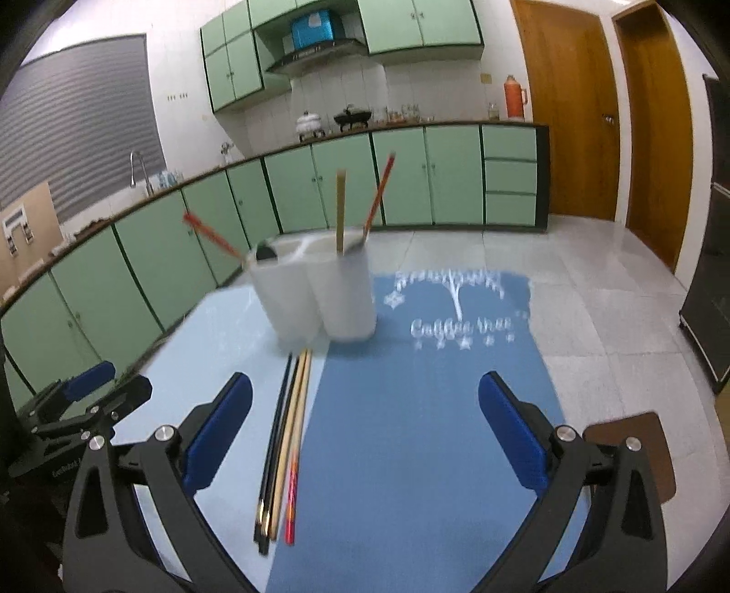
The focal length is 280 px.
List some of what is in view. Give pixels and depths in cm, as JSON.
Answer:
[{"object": "loose chopsticks", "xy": [285, 438], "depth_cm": 23.7}]

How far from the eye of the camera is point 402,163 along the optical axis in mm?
1718

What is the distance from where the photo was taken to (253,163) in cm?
189.8

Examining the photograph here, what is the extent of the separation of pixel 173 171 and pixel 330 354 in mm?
2278

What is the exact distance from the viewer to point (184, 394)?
12.00 inches

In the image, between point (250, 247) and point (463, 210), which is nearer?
point (463, 210)

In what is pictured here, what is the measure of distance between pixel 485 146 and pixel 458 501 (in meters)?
1.85

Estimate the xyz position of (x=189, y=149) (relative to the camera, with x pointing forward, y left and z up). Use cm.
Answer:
(177.8, 149.6, 126.6)

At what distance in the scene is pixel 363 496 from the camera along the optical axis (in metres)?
0.19

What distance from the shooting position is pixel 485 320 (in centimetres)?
33.7

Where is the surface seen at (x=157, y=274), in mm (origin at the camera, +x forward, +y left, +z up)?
(1232, 1154, 133)

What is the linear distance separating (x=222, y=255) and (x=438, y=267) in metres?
1.37

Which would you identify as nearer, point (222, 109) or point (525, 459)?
point (525, 459)

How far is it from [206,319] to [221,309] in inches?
1.43

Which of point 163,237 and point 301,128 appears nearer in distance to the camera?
point 163,237

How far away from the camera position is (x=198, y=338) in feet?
1.34

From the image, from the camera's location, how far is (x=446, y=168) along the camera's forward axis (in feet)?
5.39

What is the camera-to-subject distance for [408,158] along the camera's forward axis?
66.27 inches
